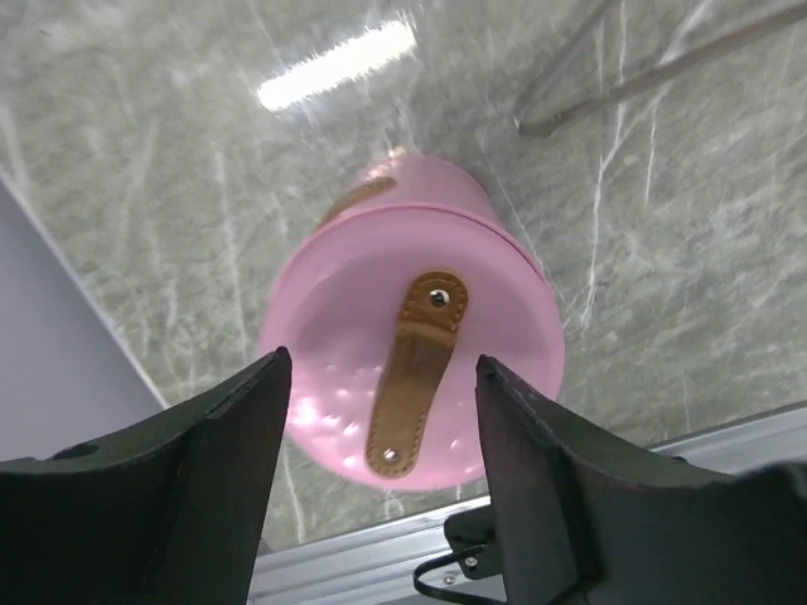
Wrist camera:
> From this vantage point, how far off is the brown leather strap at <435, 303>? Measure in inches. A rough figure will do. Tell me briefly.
Roughly 6 inches.
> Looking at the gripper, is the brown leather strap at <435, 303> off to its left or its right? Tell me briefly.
From what I can see, right.
